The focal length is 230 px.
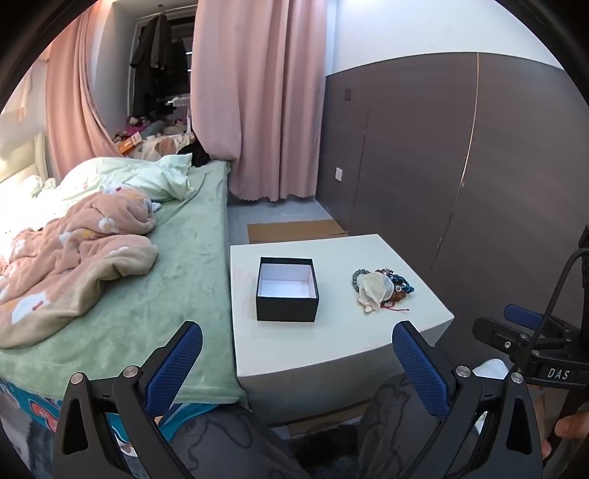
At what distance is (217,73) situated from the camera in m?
1.144

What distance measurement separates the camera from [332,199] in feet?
5.765

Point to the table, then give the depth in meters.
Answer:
(295, 350), 0.337 meters

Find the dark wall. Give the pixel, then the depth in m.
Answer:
(460, 166), 0.623 m

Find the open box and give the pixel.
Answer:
(287,291)

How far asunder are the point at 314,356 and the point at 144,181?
2.911ft

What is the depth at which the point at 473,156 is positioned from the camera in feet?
1.811

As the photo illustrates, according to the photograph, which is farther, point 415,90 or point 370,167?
point 370,167

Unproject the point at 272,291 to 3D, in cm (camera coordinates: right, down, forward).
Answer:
(-4.7, 7.2, 44.9)

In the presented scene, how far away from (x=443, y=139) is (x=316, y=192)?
4.786ft

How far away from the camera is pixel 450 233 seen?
2.393 feet

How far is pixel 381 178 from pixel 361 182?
210 mm

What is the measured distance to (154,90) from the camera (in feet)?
4.730

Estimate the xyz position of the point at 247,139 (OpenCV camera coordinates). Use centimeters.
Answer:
(-37.6, -89.4, 154.7)

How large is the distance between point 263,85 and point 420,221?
145.6 cm

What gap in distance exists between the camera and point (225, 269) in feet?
1.653

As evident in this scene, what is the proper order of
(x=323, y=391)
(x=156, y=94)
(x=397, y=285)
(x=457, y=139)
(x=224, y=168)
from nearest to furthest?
(x=323, y=391)
(x=397, y=285)
(x=457, y=139)
(x=224, y=168)
(x=156, y=94)

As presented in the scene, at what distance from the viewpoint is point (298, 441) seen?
0.514 metres

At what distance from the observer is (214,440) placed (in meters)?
0.193

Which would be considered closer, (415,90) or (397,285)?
(397,285)

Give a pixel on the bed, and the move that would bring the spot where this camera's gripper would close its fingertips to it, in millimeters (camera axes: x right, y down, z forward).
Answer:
(177, 295), offset (-241, 45, 280)
